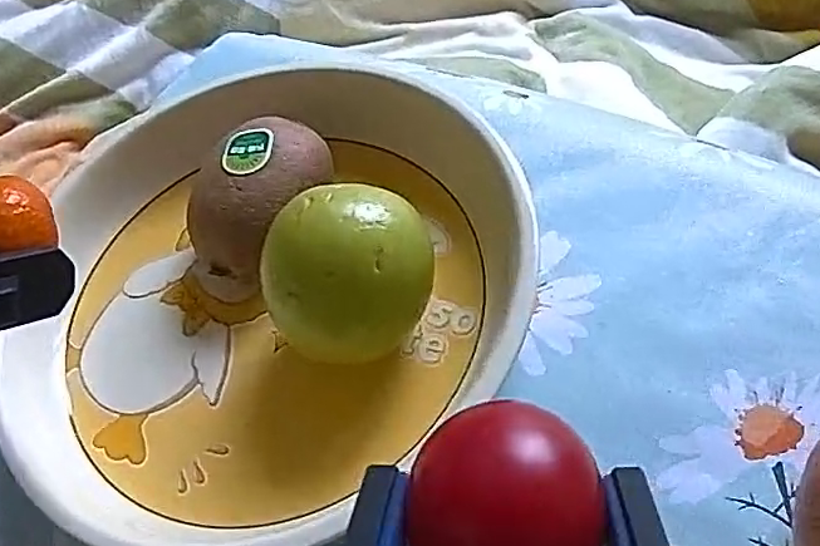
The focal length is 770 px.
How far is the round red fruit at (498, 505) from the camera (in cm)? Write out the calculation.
Real size ≈ 2.8 cm
Endpoints: (406, 505), (604, 505)
Apparent size = 604 - 406 = 198 px
Distance = focal length * real size / apparent size = 770 * 2.8 / 198 = 10.9 cm
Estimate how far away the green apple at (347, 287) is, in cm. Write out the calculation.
Real size ≈ 5.3 cm
Endpoints: (347, 183), (347, 363)
Apparent size = 363 - 183 = 180 px
Distance = focal length * real size / apparent size = 770 * 5.3 / 180 = 22.7 cm
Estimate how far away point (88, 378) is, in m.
0.256
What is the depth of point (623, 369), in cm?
24.8
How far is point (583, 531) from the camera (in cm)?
10.4
